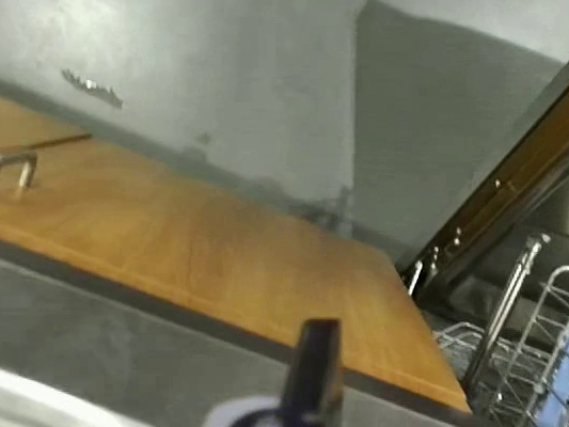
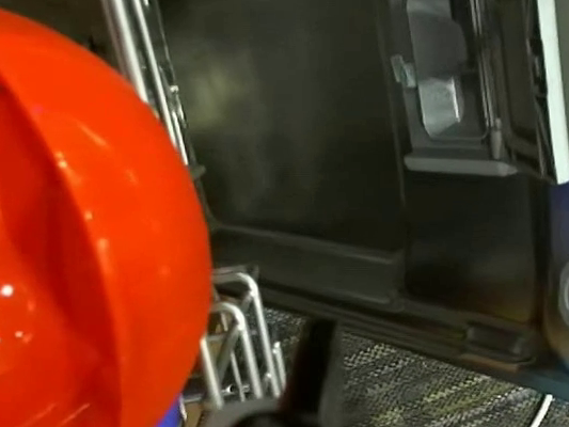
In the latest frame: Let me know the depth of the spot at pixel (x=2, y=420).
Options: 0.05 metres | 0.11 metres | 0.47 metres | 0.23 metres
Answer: 0.23 metres
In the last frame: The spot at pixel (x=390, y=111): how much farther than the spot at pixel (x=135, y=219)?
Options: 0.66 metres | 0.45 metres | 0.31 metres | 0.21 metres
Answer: 0.31 metres
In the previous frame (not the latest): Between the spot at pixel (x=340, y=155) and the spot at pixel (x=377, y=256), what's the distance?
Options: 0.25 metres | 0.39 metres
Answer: 0.25 metres
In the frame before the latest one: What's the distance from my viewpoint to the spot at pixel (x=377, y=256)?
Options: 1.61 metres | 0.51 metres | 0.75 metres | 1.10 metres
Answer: 1.10 metres
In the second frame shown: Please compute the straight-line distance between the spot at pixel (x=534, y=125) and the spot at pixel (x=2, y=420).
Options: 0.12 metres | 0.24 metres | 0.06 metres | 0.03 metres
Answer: 0.24 metres
